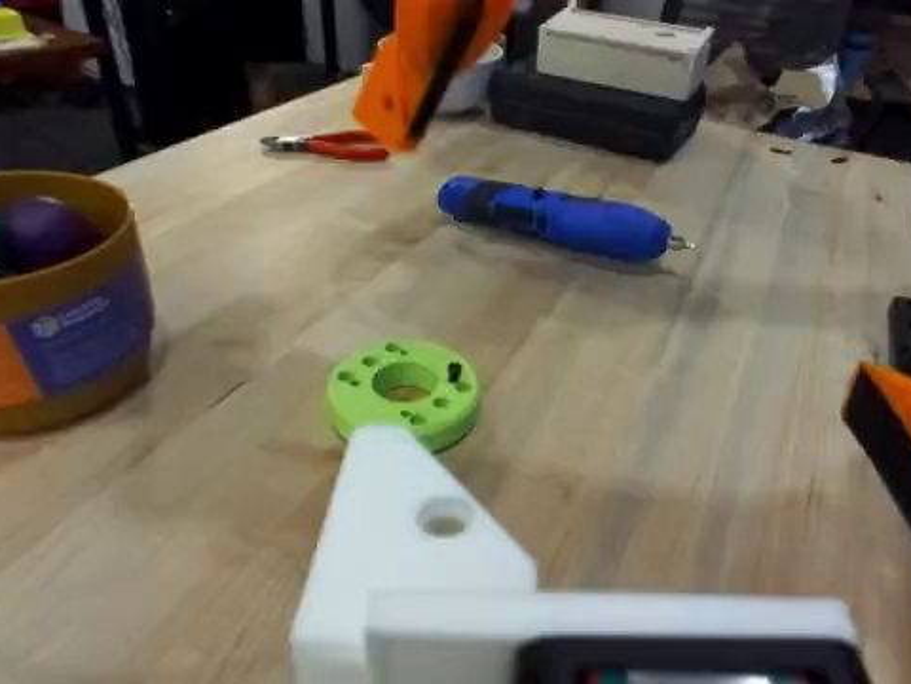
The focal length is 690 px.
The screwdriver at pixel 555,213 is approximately 44 mm in width.
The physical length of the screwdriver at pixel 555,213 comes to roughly 209 mm.
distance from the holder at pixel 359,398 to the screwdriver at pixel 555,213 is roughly 263 mm
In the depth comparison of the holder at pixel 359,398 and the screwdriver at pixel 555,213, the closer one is the holder.
